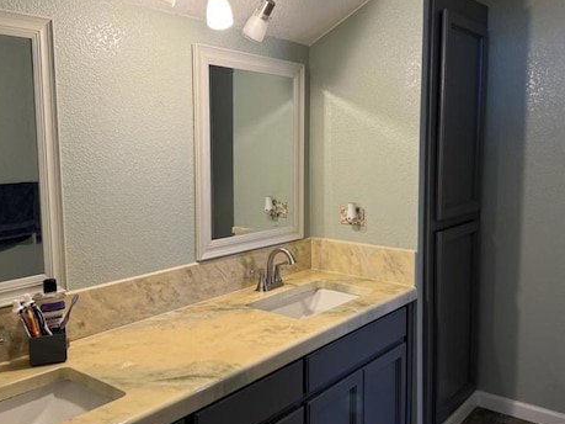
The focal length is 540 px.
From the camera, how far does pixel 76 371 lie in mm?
1538

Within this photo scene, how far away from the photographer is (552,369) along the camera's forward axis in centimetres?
266

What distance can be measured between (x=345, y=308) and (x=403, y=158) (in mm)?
708

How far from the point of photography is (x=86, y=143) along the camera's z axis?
5.83 feet

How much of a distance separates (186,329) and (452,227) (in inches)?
53.1

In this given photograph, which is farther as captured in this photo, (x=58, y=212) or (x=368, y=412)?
(x=368, y=412)

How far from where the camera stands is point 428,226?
92.5 inches

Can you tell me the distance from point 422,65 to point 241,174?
0.89 m

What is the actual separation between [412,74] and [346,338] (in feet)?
3.67

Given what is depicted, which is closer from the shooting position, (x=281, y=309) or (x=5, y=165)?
(x=5, y=165)

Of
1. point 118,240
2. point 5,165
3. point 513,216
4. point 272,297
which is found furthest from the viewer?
point 513,216

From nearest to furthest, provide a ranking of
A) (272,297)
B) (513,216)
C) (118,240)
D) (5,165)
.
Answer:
(5,165) → (118,240) → (272,297) → (513,216)

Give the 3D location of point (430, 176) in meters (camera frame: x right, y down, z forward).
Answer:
(0.64, -0.15, 2.33)

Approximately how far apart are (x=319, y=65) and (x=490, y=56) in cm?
87

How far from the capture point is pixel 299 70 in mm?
2568

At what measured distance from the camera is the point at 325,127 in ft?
8.50

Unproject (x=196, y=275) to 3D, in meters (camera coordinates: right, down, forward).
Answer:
(-0.34, 0.25, 2.16)

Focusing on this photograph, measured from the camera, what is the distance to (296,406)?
1771mm

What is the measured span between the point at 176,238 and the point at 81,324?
48 cm

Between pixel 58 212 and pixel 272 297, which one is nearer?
pixel 58 212

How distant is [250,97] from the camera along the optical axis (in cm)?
237

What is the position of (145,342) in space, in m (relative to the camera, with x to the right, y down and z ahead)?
(-0.44, 0.42, 1.75)

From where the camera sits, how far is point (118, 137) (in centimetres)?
187
